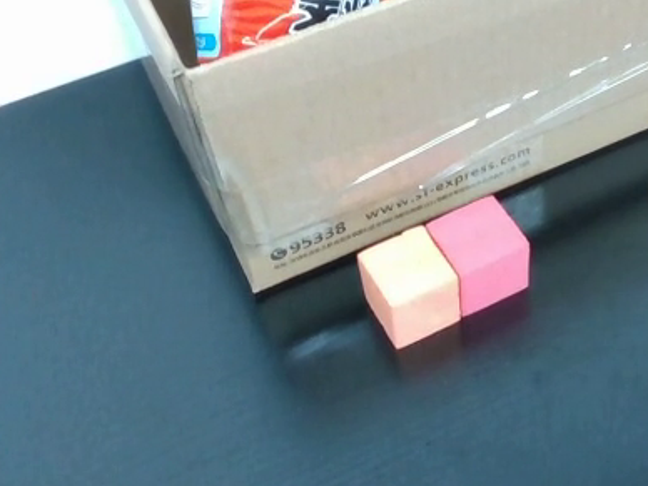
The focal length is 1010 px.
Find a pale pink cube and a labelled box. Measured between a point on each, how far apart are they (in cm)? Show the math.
Pale pink cube: at (478, 237), depth ~ 48.2 cm
Labelled box: at (329, 137), depth ~ 44.6 cm
Gap in the image plane ~ 8.2 cm
Depth gap = 48.2 - 44.6 = 3.6 cm
Straight-line distance = sqrt(gap in the image plane**2 + depth gap**2) = sqrt(8.2**2 + 3.6**2) = 9.0 cm
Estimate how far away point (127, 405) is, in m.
0.47
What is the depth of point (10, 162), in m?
0.59
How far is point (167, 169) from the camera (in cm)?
57.9
